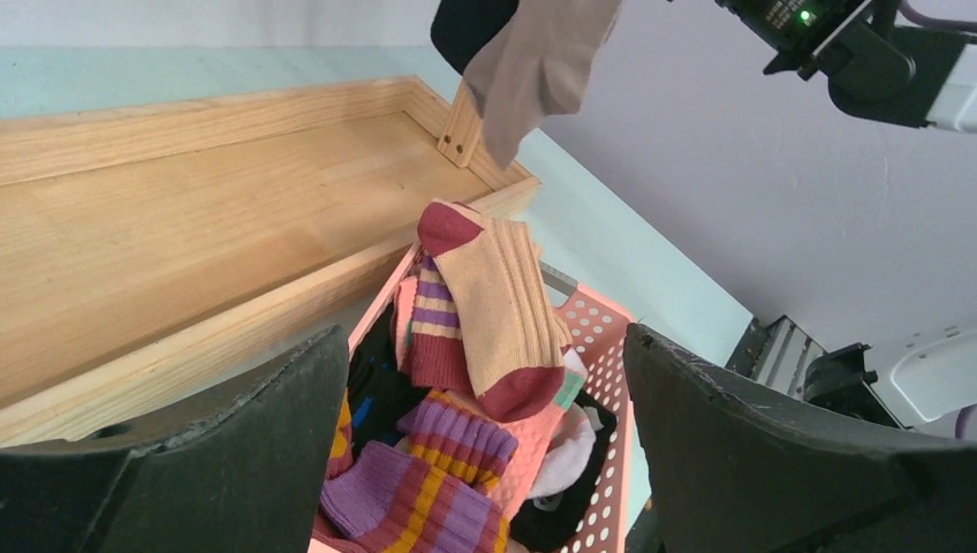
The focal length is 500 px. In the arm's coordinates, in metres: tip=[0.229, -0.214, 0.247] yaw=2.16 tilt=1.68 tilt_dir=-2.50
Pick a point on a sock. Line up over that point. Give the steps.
Sock: pixel (479, 247)
Going straight down, the gripper lands at: (352, 538)
Gap right in the image ≈ 0.048 m
Gap up in the image ≈ 0.205 m
Image right, in the arm's axes = (cos(yaw), sin(yaw)) = (cos(2.16), sin(2.16)) = (-0.556, 0.831)
Image up, in the arm's axes = (-sin(yaw), cos(yaw)) = (-0.831, -0.556)
Move = gap right × image right + gap up × image up = 0.048 × (-0.556, 0.831) + 0.205 × (-0.831, -0.556) = (-0.197, -0.074) m
Target = tip + move = (0.229, -0.214) + (-0.197, -0.074) = (0.032, -0.288) m
Distance to move = √((-0.197)² + (-0.074)²) = 0.210 m
Lined up to begin with (within 0.02 m)? 0.210 ≥ 0.02, so no
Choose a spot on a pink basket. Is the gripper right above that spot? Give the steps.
Pink basket: pixel (595, 317)
Going straight down, the gripper lands at: (352, 538)
Gap right in the image ≈ 0.183 m
Gap up in the image ≈ 0.217 m
Image right, in the arm's axes = (cos(yaw), sin(yaw)) = (cos(2.16), sin(2.16)) = (-0.556, 0.831)
Image up, in the arm's axes = (-sin(yaw), cos(yaw)) = (-0.831, -0.556)
Move = gap right × image right + gap up × image up = 0.183 × (-0.556, 0.831) + 0.217 × (-0.831, -0.556) = (-0.282, 0.031) m
Target = tip + move = (0.229, -0.214) + (-0.282, 0.031) = (-0.053, -0.183) m
Distance to move = √((-0.282)² + 0.031²) = 0.284 m
Lined up (within 0.02 m)? 0.284 ≥ 0.02, so no
